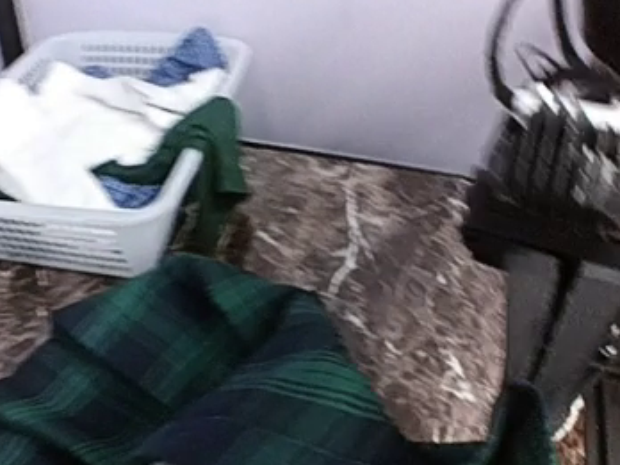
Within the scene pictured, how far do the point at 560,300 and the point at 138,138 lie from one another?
1.582 feet

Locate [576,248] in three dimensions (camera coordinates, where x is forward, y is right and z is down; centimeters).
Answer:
(20.0, 9.3, 0.6)

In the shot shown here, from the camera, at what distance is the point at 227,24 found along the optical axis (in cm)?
69.4

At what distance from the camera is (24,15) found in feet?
2.439

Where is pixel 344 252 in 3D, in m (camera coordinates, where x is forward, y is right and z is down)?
(0.567, 0.032, 0.018)

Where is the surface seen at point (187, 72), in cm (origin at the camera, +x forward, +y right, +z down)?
(68.1, -13.9, -18.6)

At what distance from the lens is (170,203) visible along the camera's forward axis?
44.9 cm

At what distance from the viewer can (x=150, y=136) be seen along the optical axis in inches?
23.59

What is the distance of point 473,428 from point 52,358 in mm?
311

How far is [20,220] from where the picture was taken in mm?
439

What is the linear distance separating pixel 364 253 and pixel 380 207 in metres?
0.072

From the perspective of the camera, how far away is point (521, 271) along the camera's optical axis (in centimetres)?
20.8

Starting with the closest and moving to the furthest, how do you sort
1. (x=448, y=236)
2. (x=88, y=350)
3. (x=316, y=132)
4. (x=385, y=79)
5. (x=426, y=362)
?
(x=88, y=350), (x=426, y=362), (x=448, y=236), (x=385, y=79), (x=316, y=132)

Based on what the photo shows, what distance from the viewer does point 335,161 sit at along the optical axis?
0.678 m

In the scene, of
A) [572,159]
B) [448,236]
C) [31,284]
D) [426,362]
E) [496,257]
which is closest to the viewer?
[572,159]

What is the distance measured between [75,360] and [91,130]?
286mm

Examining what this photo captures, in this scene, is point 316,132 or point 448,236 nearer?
point 448,236

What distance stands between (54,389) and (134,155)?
0.264 meters

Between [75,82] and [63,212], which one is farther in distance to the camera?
[75,82]

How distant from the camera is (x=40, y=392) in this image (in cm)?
38.9

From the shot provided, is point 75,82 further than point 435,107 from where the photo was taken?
No

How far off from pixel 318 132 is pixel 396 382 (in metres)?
0.391

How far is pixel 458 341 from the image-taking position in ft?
1.615
